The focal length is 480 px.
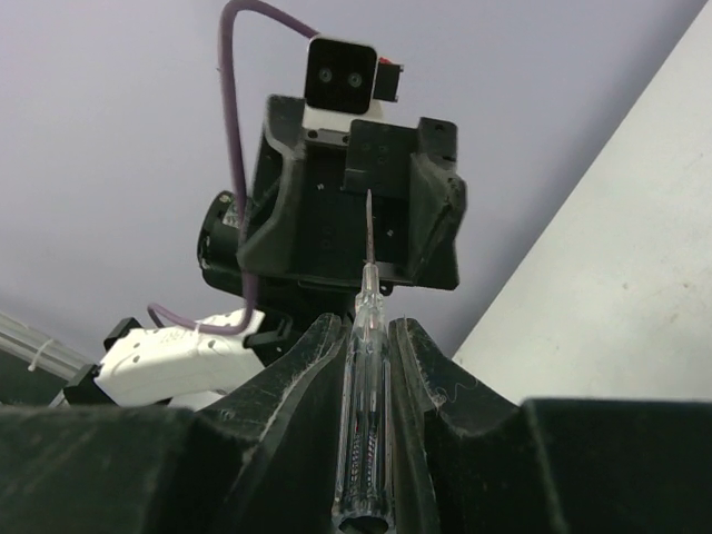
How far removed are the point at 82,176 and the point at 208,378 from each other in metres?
0.44

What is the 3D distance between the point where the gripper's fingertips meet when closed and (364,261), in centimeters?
9.2

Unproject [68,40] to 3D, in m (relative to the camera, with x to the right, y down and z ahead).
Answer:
(-0.373, -0.294, 0.636)

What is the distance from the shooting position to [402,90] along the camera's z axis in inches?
26.53

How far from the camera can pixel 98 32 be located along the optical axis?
633mm

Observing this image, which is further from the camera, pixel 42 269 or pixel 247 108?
pixel 42 269

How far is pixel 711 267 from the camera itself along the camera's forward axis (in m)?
0.39

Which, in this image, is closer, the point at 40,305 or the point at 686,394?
the point at 686,394

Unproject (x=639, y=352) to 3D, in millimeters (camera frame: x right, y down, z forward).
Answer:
(252, 76, 415)

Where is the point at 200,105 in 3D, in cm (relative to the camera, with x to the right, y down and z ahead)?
(-20.9, -21.9, 66.1)

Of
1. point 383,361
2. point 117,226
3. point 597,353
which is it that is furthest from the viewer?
point 117,226

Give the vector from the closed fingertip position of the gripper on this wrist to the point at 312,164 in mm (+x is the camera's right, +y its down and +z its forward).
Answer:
(-28, -75, 120)

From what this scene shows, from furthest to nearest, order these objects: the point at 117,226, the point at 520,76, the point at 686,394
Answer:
the point at 117,226
the point at 520,76
the point at 686,394

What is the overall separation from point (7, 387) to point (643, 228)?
96.2 cm

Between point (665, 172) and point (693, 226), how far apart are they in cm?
10.3

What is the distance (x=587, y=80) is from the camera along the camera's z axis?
671 mm

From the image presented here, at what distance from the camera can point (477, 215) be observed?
2.383 feet

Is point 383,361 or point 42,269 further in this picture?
point 42,269

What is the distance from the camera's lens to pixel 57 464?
3.1 centimetres

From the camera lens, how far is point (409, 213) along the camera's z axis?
0.819ft

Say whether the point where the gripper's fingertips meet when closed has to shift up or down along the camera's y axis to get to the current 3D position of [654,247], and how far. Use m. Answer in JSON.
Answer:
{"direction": "up", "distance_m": 0.037}

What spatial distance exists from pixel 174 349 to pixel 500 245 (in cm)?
50.6

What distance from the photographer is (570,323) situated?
1.728 ft

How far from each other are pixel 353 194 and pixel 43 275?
67.2 centimetres

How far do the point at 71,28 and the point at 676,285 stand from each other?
760mm

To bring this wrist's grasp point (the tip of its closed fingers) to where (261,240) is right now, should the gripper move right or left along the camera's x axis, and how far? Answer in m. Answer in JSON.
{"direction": "left", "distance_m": 0.043}

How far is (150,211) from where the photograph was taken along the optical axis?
2.322 feet
